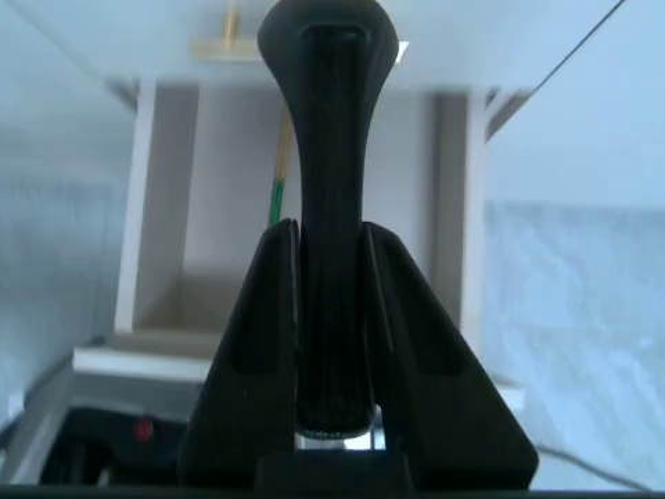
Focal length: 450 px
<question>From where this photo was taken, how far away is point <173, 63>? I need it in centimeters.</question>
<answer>approximately 34.2 centimeters</answer>
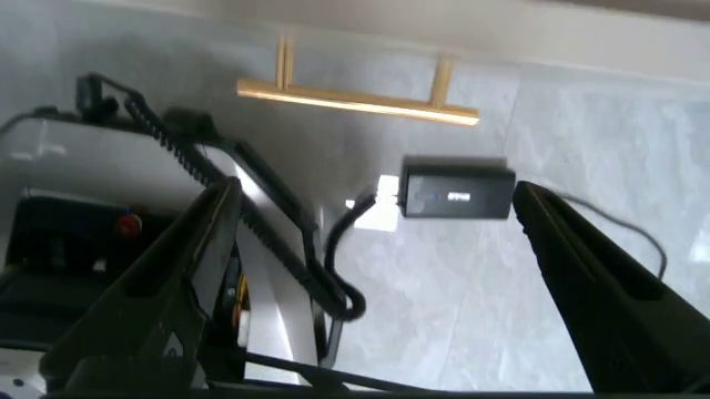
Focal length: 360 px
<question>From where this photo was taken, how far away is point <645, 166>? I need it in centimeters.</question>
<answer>approximately 71.7 centimeters</answer>
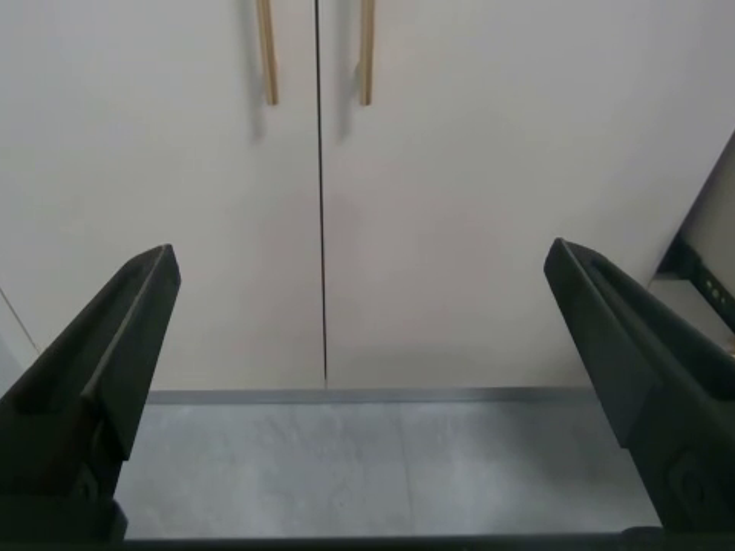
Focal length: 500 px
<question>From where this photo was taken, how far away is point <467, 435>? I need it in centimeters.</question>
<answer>approximately 84.5 centimeters</answer>
